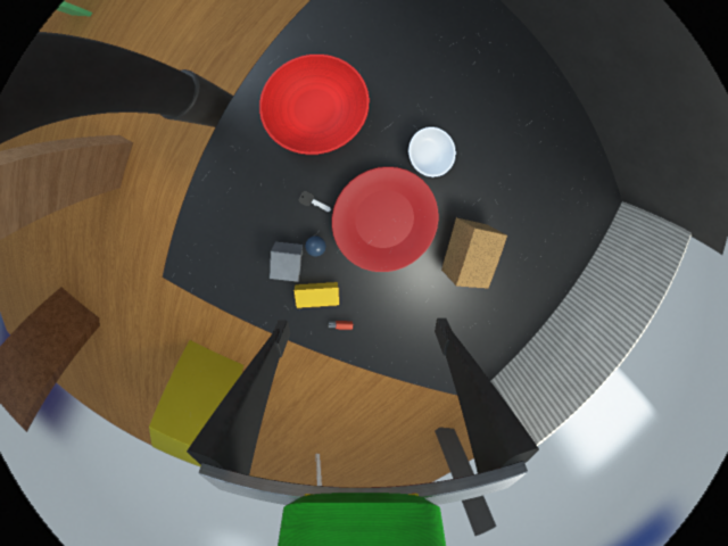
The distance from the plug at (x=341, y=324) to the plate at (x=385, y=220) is 22.5 centimetres.
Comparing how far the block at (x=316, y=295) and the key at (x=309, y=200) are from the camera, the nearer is the key.
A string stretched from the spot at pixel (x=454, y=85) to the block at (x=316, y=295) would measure 45.7 centimetres.
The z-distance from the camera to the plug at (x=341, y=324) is 50.2 centimetres.
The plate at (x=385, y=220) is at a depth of 42.9 centimetres.
